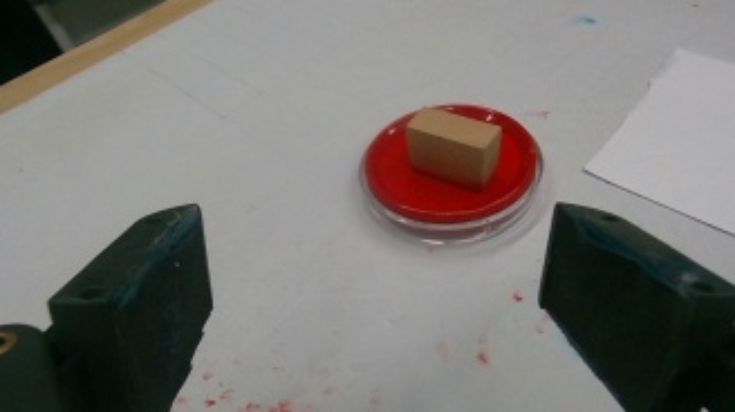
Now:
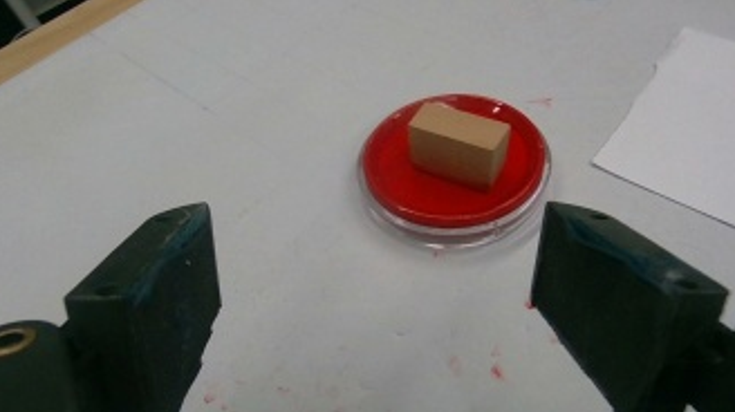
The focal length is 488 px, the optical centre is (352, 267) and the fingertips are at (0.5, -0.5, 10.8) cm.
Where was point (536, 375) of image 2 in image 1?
[521, 361]
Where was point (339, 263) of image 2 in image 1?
[338, 256]
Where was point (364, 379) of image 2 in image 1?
[355, 362]
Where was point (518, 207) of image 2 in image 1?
[510, 205]
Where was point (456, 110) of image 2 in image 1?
[452, 115]
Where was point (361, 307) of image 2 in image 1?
[357, 296]
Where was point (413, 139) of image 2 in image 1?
[410, 141]
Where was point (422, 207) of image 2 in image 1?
[418, 204]
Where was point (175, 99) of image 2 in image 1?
[195, 109]
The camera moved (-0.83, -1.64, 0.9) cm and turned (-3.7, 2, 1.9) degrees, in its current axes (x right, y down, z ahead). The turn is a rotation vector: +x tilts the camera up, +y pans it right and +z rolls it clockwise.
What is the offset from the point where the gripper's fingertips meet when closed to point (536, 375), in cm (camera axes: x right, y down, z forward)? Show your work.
Same point in image 1: (521, 361)
Lens distortion: small
Without the rotation = (521, 361) rotated by (3.7, -2, -1.9) degrees = (503, 323)
Parallax in y = 323 − 375 = -52 px
Pixels from centre = 323 − 267 = 56 px
Depth = (focal length × move down − pixels from centre × move ahead) / parallax = (488 × (-1.64) − 56 × 0.9) / (-52) = (-800.32 − 50.4) / (-52) = -850.72 / (-52) = 16.4 cm
Right of the camera = (x − centre x) × depth / focal length = (536 − 352) × 16.4 / 488 = 6.2 cm
Down from the camera = (y − centre y) × depth / focal length = (375 − 267) × 16.4 / 488 = 3.6 cm
Offset = (right, down, depth) − fingertips = (6.2, 3.6, 16.4) − (0.5, -0.5, 10.8) = (5.7, 4.1, 5.6) cm
Between the fingers? no
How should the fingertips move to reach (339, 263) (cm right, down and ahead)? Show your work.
Same point in image 1: (338, 256)
Lens distortion: small
Without the rotation = (338, 256) rotated by (3.7, -2, -1.9) degrees = (320, 225)
Parallax in y = 225 − 263 = -38 px
Pixels from centre = 225 − 267 = -42 px
Depth = (focal length × move down − pixels from centre × move ahead) / parallax = (488 × (-1.64) − (-42) × 0.9) / (-38) = (-800.32 − (-37.8)) / (-38) = -762.52 / (-38) = 20.1 cm
Right of the camera = (x − centre x) × depth / focal length = (339 − 352) × 20.1 / 488 = -0.5 cm
Down from the camera = (y − centre y) × depth / focal length = (263 − 267) × 20.1 / 488 = -0.2 cm
Offset = (right, down, depth) − fingertips = (-0.5, -0.2, 20.1) − (0.5, -0.5, 10.8) = (-1.0, 0.3, 9.3) cm
Between the fingers? no
